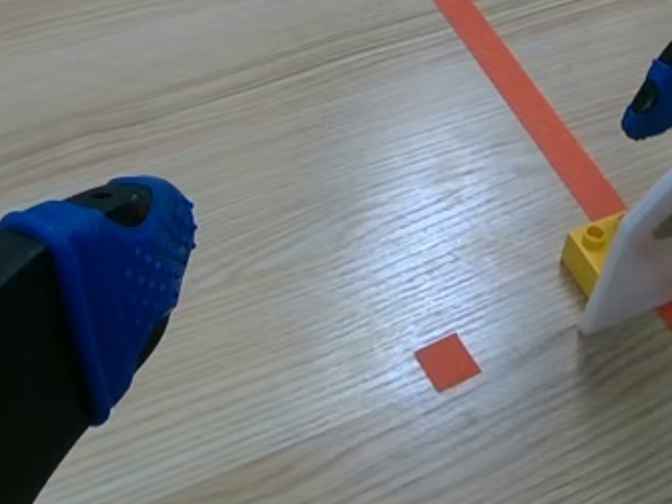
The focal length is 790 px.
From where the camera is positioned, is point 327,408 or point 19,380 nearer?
point 19,380

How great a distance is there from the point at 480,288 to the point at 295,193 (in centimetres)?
9.5

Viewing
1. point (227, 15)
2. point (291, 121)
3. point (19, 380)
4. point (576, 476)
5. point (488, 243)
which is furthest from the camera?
point (227, 15)

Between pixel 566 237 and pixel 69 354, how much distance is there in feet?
0.92

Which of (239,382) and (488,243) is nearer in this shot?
(239,382)

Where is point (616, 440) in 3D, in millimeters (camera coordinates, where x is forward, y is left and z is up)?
(297, -106, -71)

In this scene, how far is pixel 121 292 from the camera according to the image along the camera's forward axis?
4.23 inches

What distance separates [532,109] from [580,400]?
0.499ft

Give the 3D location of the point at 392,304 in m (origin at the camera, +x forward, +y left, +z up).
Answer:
(0.332, -0.024, -0.021)

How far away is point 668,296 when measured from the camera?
0.32m

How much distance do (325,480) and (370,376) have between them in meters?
0.04

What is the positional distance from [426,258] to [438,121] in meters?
0.08

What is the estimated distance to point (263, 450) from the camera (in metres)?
0.30

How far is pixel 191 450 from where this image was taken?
0.998ft

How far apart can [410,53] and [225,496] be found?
0.24 metres

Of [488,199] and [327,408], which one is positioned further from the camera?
[488,199]

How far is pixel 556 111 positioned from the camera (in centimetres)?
38.5

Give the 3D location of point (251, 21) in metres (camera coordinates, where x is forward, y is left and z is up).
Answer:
(0.427, 0.046, 0.127)

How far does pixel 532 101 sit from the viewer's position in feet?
1.28

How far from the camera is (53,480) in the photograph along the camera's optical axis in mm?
301

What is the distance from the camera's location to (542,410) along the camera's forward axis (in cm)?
30.4

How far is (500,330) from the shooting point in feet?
1.06

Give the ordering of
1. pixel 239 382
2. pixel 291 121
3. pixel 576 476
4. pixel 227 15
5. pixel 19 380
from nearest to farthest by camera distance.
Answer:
1. pixel 19 380
2. pixel 576 476
3. pixel 239 382
4. pixel 291 121
5. pixel 227 15
